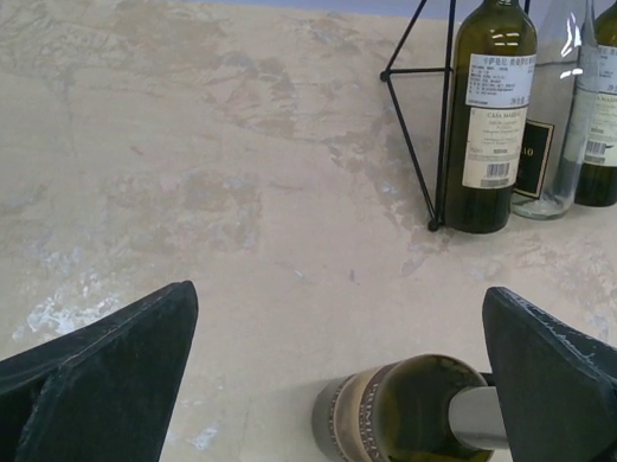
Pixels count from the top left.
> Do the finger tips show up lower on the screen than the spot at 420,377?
No.
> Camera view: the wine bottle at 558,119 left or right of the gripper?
Right.
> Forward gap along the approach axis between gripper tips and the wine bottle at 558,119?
12.6 inches.
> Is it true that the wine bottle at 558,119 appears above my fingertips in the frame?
Yes.
